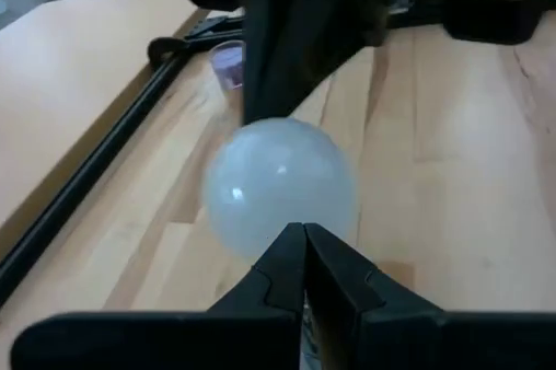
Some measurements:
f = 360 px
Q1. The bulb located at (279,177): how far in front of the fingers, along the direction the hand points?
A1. Roughly 2.1 centimeters.

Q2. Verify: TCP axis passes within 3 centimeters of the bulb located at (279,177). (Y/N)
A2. Y.

